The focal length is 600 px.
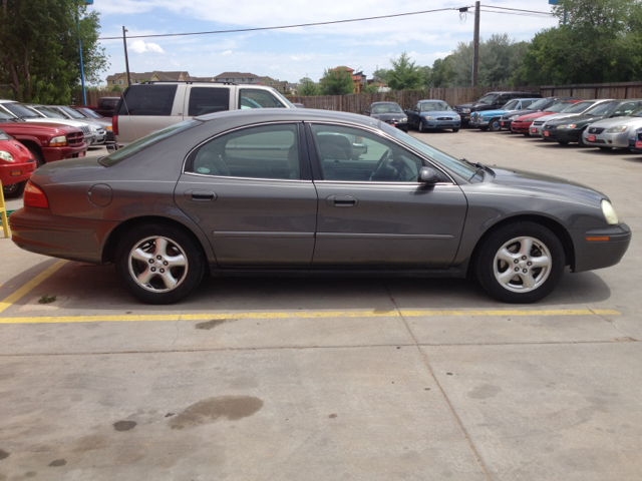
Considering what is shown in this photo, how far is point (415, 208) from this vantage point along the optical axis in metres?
4.80

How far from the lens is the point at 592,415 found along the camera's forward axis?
3307 millimetres

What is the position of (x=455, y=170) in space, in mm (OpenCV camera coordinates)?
(1129, -583, 5012)

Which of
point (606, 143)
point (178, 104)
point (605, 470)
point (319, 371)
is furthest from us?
point (606, 143)

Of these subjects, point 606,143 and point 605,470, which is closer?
point 605,470

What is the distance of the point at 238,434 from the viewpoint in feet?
10.2

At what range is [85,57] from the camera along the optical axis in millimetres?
34719

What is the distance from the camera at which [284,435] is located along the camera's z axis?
3.10 m

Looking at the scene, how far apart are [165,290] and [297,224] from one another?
1.21m

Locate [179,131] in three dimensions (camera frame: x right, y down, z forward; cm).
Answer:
(-118, -91, 499)

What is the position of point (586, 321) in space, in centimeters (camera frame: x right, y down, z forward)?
(209, 63, 471)

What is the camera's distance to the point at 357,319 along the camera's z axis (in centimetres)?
470

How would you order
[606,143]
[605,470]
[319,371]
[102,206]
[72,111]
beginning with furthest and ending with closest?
1. [72,111]
2. [606,143]
3. [102,206]
4. [319,371]
5. [605,470]

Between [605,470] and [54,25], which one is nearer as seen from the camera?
[605,470]

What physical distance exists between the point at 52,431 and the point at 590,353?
340cm

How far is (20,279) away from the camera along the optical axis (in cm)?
569

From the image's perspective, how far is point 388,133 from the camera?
496cm

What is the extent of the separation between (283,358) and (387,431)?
3.50ft

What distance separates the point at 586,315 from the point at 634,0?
34200 mm

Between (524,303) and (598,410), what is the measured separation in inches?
68.2

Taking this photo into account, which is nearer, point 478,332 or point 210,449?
point 210,449

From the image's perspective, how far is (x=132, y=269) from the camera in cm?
482

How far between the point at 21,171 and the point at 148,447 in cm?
770
